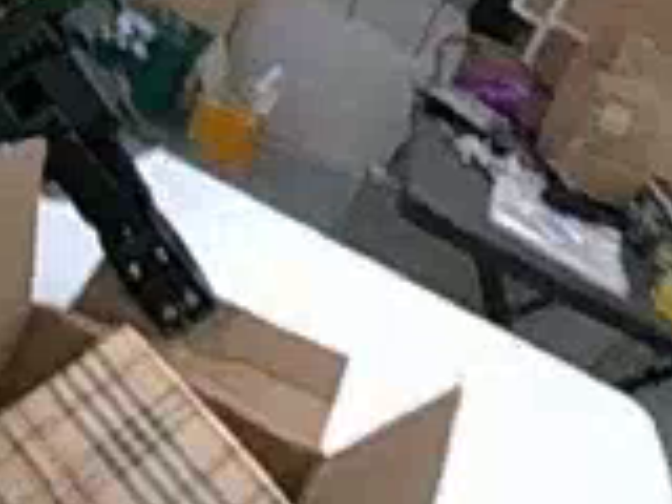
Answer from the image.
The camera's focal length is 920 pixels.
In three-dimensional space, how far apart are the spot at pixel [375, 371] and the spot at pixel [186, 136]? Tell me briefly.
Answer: ~2.67 meters
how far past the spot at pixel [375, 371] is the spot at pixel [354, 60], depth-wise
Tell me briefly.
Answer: The gap is 2.83 meters.
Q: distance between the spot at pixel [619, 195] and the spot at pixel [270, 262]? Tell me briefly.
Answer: ~1.20 meters
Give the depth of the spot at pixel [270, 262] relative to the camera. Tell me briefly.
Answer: 0.81 meters, roughly.
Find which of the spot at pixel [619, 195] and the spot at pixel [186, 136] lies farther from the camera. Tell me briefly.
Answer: I'd go with the spot at pixel [186, 136].
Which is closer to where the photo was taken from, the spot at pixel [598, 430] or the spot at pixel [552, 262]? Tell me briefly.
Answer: The spot at pixel [598, 430].
